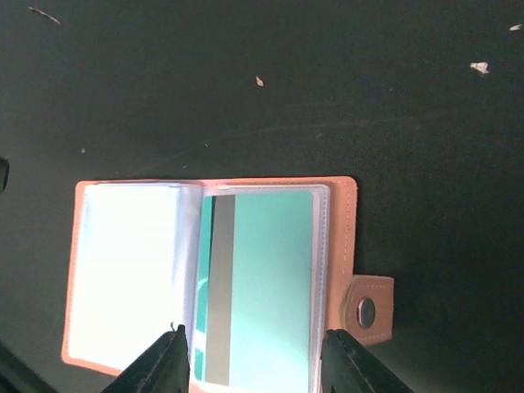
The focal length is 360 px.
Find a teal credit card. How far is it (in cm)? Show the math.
Position in the image: (255, 261)
Edges: (251, 392), (256, 192)
Apparent span = √((256 - 251)² + (392 - 192)²) = 200 px
Physical span ≈ 8.7 cm
Depth = focal length · physical span / apparent span = 360 · 8.7 / 200 = 15.7 cm
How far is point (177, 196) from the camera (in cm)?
17.9
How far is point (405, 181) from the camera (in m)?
0.146
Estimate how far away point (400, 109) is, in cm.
15.0
